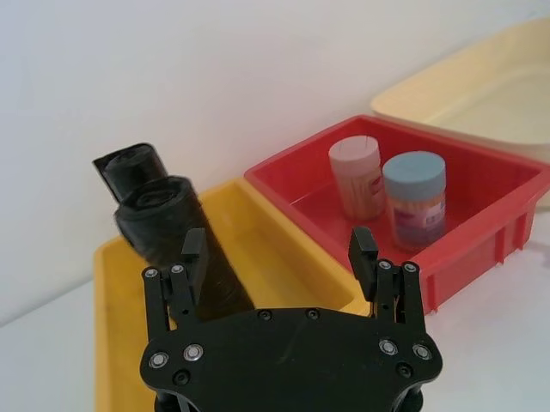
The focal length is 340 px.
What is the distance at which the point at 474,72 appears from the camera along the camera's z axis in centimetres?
54.8

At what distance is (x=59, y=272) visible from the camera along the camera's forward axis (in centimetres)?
38.5

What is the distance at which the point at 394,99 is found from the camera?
0.49 meters

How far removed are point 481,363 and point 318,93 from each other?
36.1 cm

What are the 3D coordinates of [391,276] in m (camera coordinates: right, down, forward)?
(0.052, 0.031, 0.150)

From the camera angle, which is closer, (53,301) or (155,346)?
(155,346)

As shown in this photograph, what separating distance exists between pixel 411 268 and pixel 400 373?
5.9cm

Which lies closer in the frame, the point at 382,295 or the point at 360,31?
the point at 382,295

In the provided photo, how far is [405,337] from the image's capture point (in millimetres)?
111

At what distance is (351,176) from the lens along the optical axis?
0.35 m

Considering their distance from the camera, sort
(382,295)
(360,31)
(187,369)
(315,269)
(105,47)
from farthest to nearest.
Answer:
(360,31)
(105,47)
(315,269)
(382,295)
(187,369)

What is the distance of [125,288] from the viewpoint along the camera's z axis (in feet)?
1.08

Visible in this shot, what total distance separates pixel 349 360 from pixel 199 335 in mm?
48

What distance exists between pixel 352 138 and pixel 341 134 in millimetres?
78

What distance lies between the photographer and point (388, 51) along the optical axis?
49.8 cm

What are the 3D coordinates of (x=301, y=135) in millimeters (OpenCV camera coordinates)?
(38, -101, 474)

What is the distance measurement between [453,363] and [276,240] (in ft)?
0.59

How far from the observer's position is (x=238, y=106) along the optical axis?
414 mm

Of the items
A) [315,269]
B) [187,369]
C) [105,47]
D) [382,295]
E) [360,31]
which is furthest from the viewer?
[360,31]

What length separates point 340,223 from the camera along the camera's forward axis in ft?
1.28

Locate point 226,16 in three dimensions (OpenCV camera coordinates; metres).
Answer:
(-0.053, -0.211, 0.371)

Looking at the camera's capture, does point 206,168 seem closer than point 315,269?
No

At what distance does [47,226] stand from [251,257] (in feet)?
0.72
